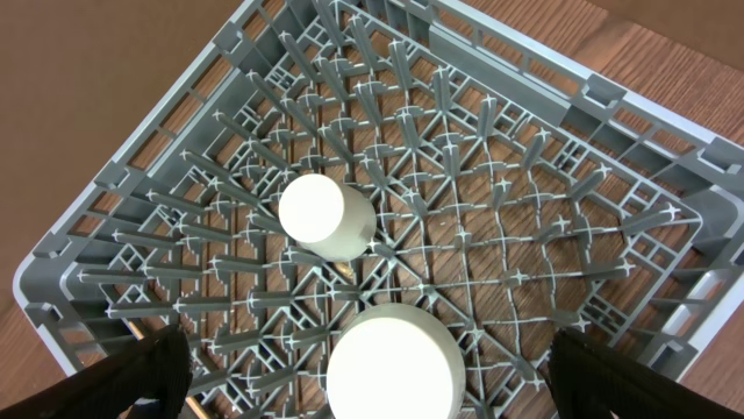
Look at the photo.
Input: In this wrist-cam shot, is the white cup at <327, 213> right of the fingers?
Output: no
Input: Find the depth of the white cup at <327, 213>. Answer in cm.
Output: 30.4 centimeters
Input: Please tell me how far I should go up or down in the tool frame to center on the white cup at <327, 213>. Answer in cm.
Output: down by 5.9 centimeters
